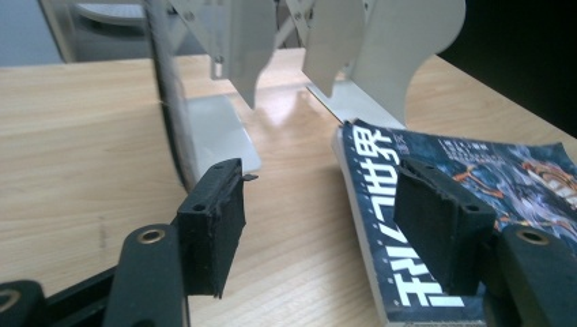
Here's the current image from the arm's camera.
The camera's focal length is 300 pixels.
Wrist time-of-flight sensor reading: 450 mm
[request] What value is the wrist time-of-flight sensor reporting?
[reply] 450 mm
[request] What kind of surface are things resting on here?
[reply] A light wood-grain tabletop
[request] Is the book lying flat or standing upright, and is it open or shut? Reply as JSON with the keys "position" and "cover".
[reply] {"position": "lying flat", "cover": "shut"}
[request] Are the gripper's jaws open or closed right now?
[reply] The gripper is open, with a wide gap between its jaws.
[request] Guess how far the dark book at (370, 200) is from the lens. Tell me briefly.
[reply] Estimated at 229 mm.
